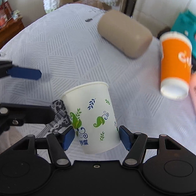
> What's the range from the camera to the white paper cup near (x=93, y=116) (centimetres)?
The camera is 11.2 centimetres from the white paper cup near (x=93, y=116).
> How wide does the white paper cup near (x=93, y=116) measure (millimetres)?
Maybe 46 millimetres.
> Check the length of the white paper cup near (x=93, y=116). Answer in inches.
2.8 inches or so.
